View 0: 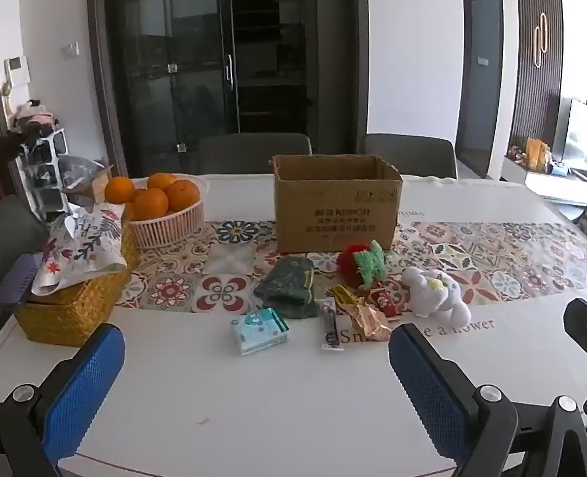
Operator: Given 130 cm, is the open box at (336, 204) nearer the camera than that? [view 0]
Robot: yes
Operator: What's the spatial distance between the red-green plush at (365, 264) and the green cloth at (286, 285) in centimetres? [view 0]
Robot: 13.1
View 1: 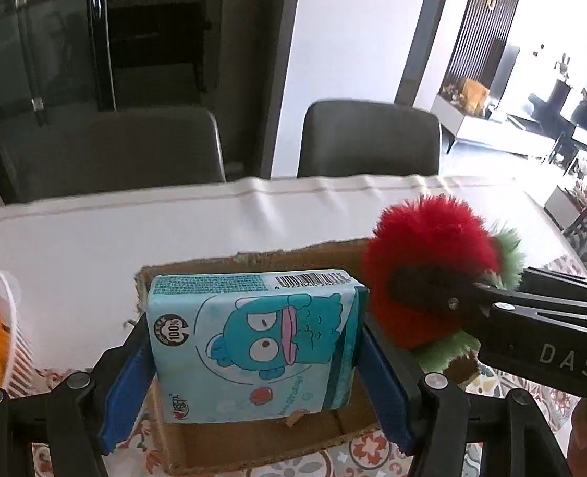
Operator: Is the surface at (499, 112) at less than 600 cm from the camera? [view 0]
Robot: yes
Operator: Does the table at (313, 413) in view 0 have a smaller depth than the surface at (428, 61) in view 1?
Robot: yes
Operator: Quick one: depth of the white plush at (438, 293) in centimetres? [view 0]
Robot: 44.0
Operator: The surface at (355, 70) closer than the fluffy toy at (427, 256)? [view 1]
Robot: no
